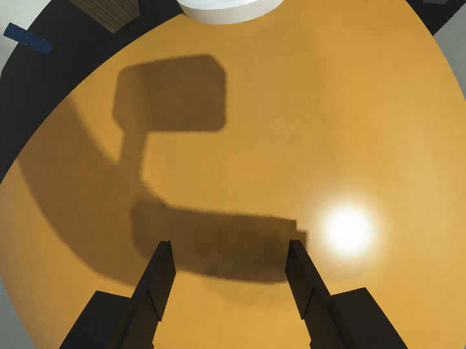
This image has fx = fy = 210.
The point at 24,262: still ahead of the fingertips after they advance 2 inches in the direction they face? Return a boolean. true
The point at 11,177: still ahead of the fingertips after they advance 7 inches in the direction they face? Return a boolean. false
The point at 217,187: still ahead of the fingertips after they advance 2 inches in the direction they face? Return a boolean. false
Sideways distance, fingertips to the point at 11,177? left by 35.4 centimetres
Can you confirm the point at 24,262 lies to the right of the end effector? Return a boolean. false
